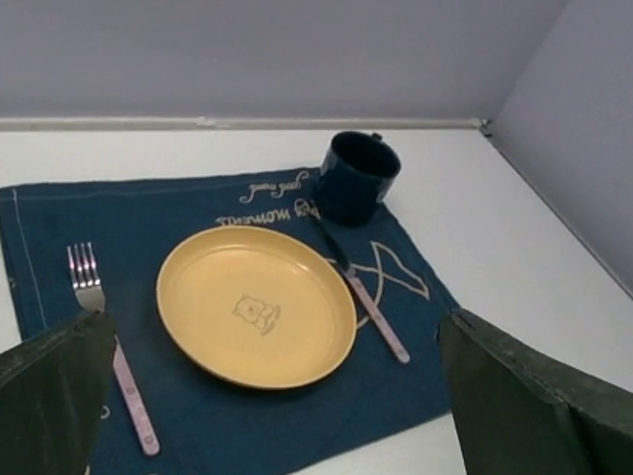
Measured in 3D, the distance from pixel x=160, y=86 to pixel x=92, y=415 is 68 centimeters.
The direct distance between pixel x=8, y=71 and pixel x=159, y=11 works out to 18 centimeters.
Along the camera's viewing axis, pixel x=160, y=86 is 75 centimeters out.
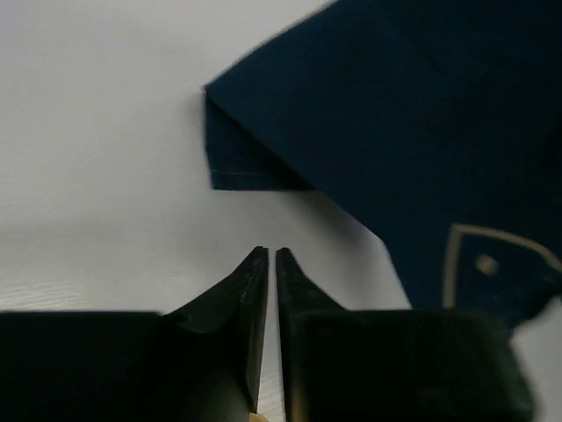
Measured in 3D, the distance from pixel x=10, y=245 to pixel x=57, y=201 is 4 centimeters.
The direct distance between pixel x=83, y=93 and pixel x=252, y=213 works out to 18 centimeters.
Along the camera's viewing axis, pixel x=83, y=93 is 28 centimeters out.
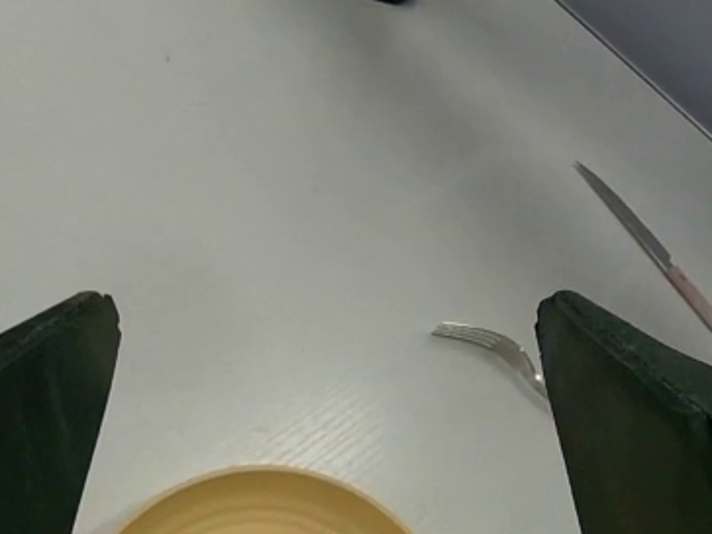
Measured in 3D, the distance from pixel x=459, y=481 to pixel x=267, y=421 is 12 centimeters.
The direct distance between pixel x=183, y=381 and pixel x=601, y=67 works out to 55 centimeters.
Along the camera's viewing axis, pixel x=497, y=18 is 76 centimeters out.
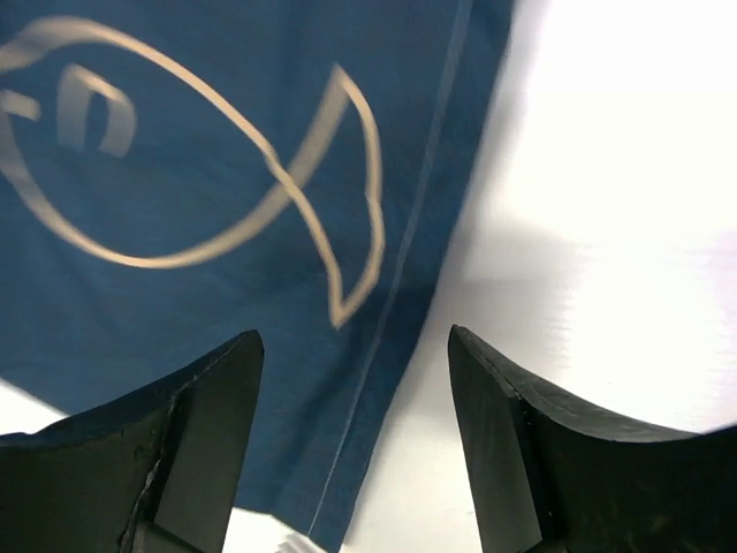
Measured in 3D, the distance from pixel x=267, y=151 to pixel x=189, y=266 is 7 centimeters.
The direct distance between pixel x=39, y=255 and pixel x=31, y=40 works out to 11 centimeters.
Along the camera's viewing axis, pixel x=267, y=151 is 20 centimeters out.
